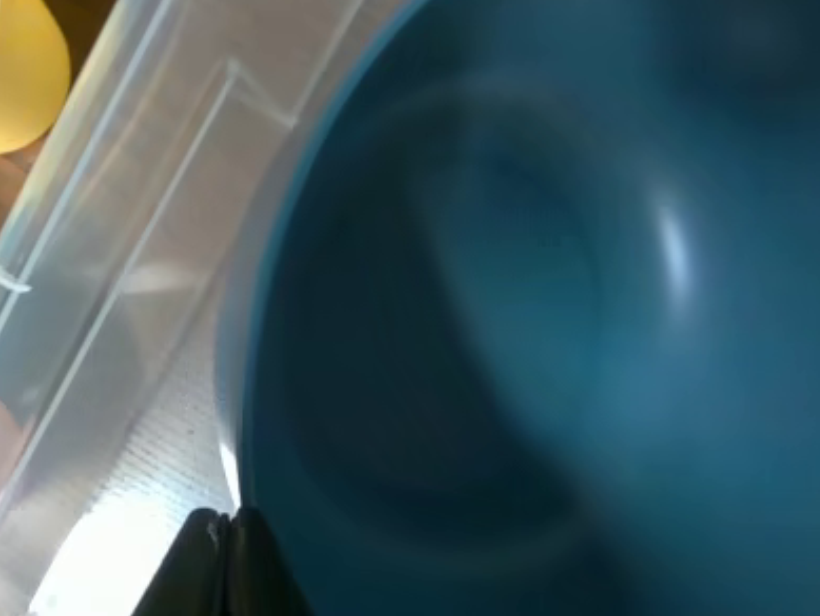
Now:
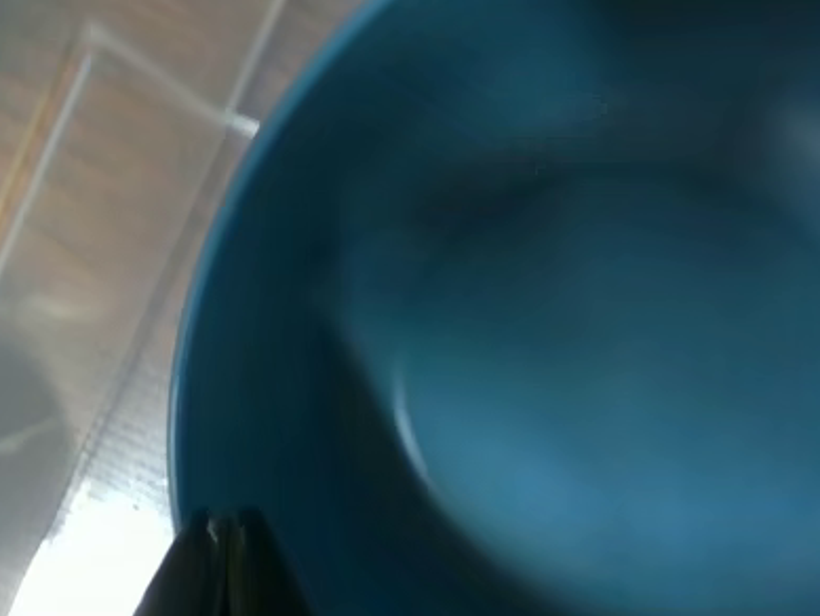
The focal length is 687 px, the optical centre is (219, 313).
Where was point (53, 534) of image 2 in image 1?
[122, 450]
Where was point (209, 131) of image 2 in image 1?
[279, 131]
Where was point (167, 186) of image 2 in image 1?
[238, 173]
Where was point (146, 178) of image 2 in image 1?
[221, 165]
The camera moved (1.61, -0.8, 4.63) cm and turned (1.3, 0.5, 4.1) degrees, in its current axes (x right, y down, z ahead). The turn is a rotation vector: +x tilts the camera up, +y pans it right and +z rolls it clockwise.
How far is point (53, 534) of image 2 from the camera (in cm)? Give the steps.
Match in image 1: (122, 450)
Lens distortion: small
Without the rotation = (122, 450) rotated by (-1.3, -0.5, -4.1) degrees = (126, 473)
Shift in x = 126 − 53 = 73 px
Pixels from centre = 126 − 219 = -93 px
Depth = (focal length × move right − pixels from centre × move ahead) / shift = (687 × 1.61 − (-93) × 4.63) / 73 = (1106.07 − (-430.59)) / 73 = 1536.66 / 73 = 21.1 cm
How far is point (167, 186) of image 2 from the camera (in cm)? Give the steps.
Match in image 1: (238, 173)
Lens distortion: small
Without the rotation = (238, 173) rotated by (-1.3, -0.5, -4.1) degrees = (222, 188)
Shift in x = 222 − 167 = 55 px
Pixels from centre = 222 − 219 = 3 px
Depth = (focal length × move right − pixels from centre × move ahead) / shift = (687 × 1.61 − 3 × 4.63) / 55 = (1106.07 − 13.89) / 55 = 1092.18 / 55 = 19.9 cm
